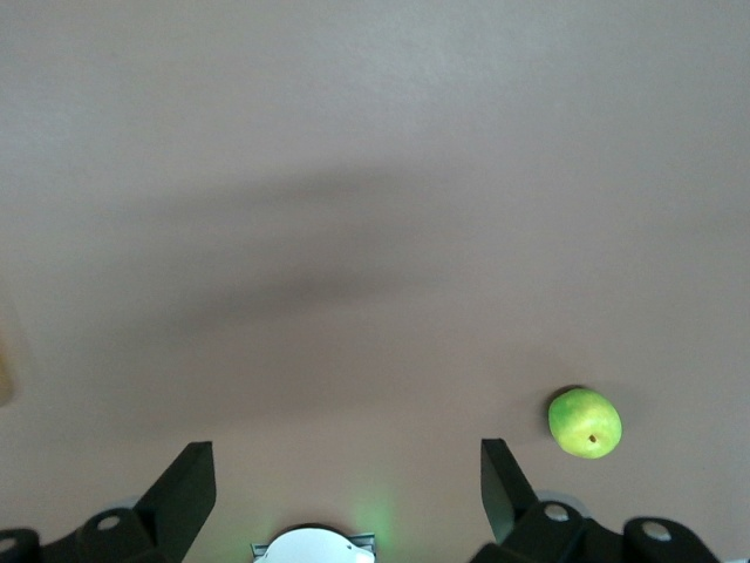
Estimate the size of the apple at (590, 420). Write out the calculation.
Physical size: about 7.9 cm
Edges: (554, 439), (614, 409)
Size in the image = sqrt((614 - 554)^2 + (439 - 409)^2) = 67 px
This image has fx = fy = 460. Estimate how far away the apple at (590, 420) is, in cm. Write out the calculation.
Distance = focal length * physical size / size in the image = 460 * 7.9 / 67 = 54.2 cm
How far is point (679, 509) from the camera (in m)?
0.667
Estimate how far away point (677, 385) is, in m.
0.591
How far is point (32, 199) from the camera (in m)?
0.500
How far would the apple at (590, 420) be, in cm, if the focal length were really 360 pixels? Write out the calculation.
Distance = focal length * physical size / size in the image = 360 * 7.9 / 67 = 42.4 cm
